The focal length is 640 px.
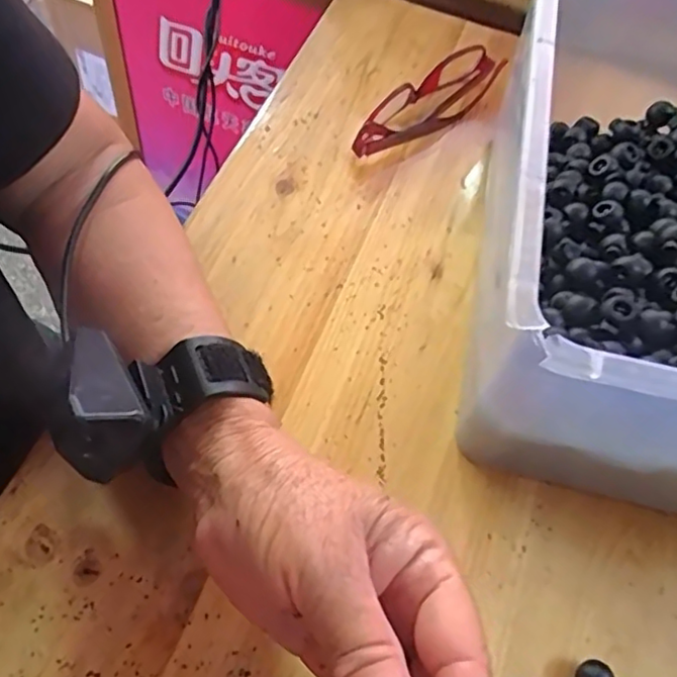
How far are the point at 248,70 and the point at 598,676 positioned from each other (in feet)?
2.159

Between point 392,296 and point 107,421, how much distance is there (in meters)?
0.203

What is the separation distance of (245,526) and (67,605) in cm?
11.9

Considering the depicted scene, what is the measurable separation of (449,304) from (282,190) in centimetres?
12.7

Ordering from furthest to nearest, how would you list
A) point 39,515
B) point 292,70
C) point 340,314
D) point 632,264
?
point 292,70, point 340,314, point 632,264, point 39,515

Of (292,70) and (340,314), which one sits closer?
(340,314)

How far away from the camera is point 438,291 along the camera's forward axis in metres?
0.386

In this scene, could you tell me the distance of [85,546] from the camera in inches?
11.07

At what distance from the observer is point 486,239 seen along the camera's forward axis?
404 mm

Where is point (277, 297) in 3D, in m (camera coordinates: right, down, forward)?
(-0.036, -0.023, 0.366)

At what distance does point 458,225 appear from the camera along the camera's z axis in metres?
0.411

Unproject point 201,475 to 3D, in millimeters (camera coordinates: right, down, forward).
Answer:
(-54, 54, 241)

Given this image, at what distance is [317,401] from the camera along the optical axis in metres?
0.337

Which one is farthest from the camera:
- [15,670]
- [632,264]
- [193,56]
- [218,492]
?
[193,56]

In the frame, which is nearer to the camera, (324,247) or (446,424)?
(446,424)

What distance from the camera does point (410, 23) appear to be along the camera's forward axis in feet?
1.632

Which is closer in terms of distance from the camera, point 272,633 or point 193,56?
point 272,633

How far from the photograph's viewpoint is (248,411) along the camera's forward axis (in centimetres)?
24.7

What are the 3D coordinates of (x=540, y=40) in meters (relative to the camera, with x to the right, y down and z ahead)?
(0.080, -0.119, 0.272)

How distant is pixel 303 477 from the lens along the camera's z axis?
218 millimetres

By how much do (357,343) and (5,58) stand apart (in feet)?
0.706

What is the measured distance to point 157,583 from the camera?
278 millimetres

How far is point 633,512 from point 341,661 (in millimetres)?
205
